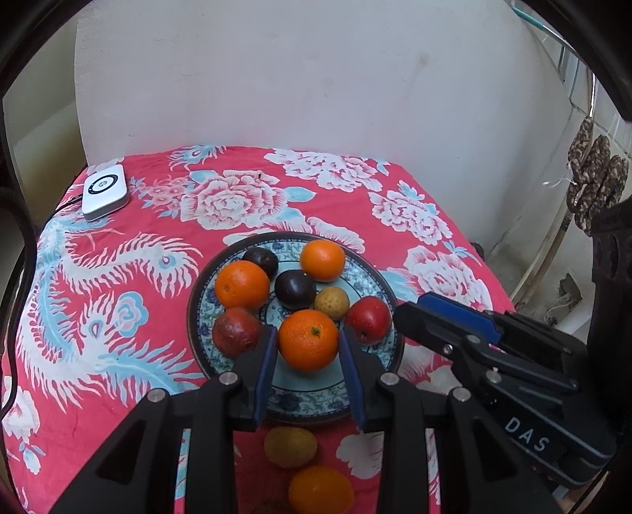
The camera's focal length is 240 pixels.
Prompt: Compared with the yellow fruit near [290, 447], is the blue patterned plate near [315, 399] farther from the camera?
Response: Yes.

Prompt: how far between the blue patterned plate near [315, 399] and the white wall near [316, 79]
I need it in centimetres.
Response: About 36.8cm.

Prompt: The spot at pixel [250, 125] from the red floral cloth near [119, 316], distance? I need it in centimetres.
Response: About 29.5cm.

